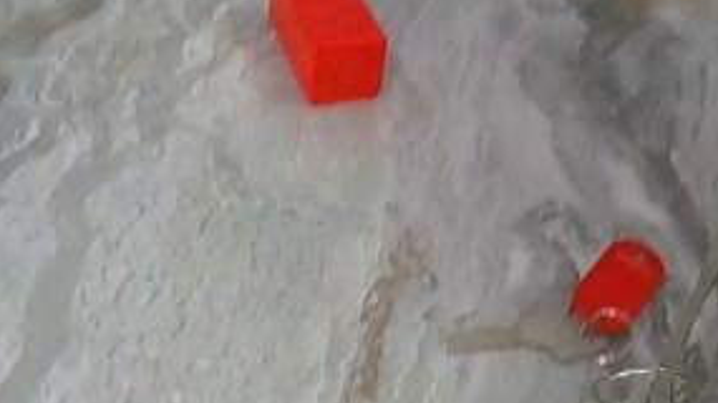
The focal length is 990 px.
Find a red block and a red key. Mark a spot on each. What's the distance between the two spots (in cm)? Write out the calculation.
Red block: pixel (331, 36), depth ≈ 37.1 cm
Red key: pixel (626, 275), depth ≈ 33.8 cm
Offset in the image plane ≈ 13.7 cm
Depth offset = 37.1 − 33.8 = 3.3 cm
Straight-line distance = √(offset in the image plane² + depth offset²) = √(13.7² + 3.3²) = 14.1 cm
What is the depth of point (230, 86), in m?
0.38
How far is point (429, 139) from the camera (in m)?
0.38
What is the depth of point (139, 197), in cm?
33.3
